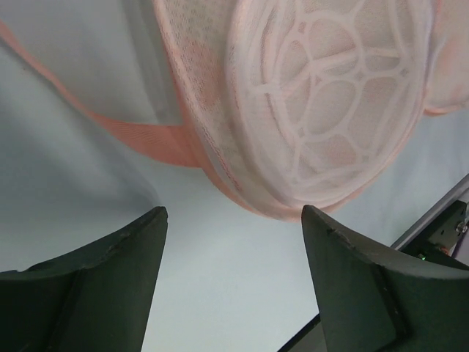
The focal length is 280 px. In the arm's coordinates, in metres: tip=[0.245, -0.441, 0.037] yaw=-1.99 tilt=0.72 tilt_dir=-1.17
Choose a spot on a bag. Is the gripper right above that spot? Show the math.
Bag: at (303, 94)
Where the gripper would land: (214, 196)
Error right in the image: about 0.054 m
Error up in the image: about 0.055 m
Image right, in the arm's axes = (cos(yaw), sin(yaw)) = (cos(-1.99), sin(-1.99)) = (-0.407, -0.913)
Image up, in the arm's axes = (-sin(yaw), cos(yaw)) = (0.913, -0.407)
Move = error right * image right + error up * image up = 0.054 * (-0.407, -0.913) + 0.055 * (0.913, -0.407) = (0.028, -0.072) m
New position = tip + move = (0.245, -0.441) + (0.028, -0.072) = (0.273, -0.513) m
Length of the move = sqrt(0.028^2 + (-0.072)^2) = 0.077 m
Lined up (within 0.02 m)? 0.077 >= 0.02, so no
